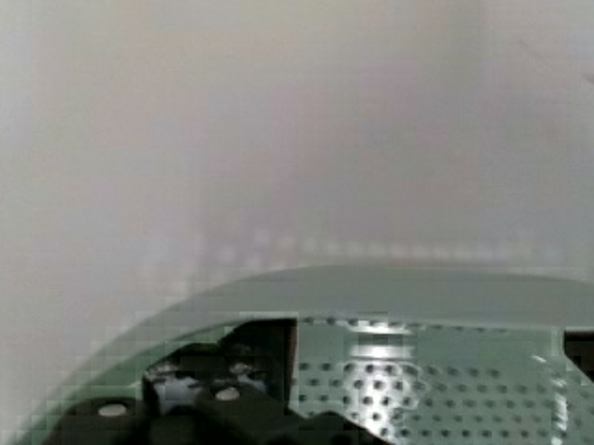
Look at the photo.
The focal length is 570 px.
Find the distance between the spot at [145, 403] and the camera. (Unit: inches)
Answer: About 4.0 inches.
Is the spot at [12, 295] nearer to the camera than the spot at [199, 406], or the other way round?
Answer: The spot at [199, 406].
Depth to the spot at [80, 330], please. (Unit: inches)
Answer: About 8.3 inches.
